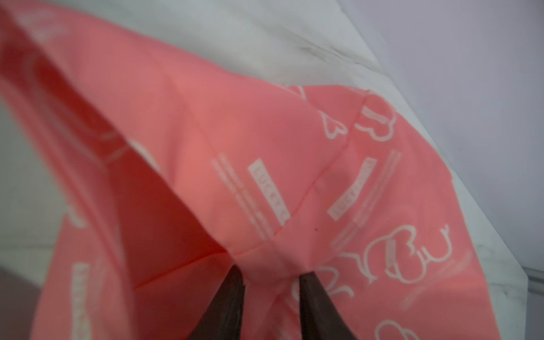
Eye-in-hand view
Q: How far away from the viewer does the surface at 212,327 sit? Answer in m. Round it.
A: ~0.06 metres.
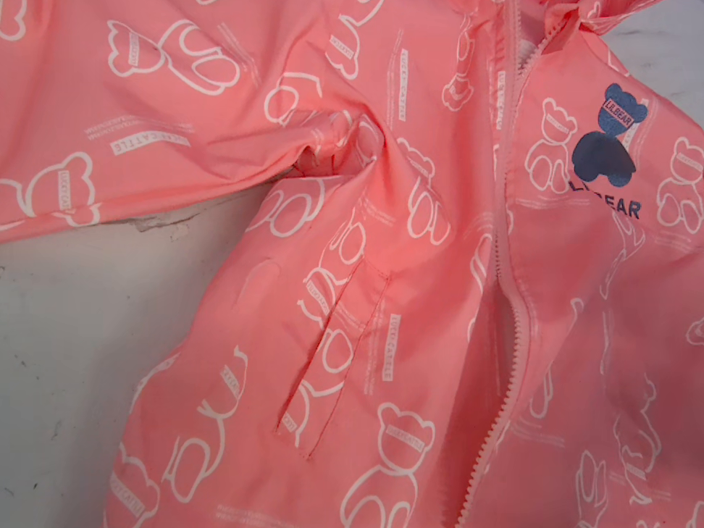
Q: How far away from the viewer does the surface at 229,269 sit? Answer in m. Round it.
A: ~0.21 metres.
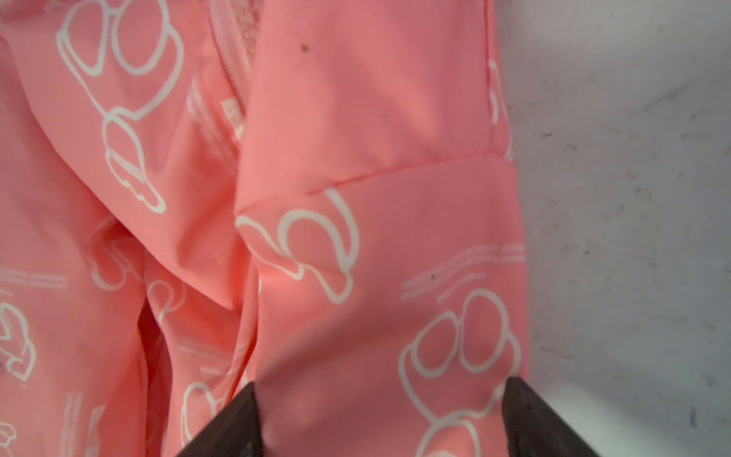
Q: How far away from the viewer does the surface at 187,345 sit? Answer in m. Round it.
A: ~0.14 metres.
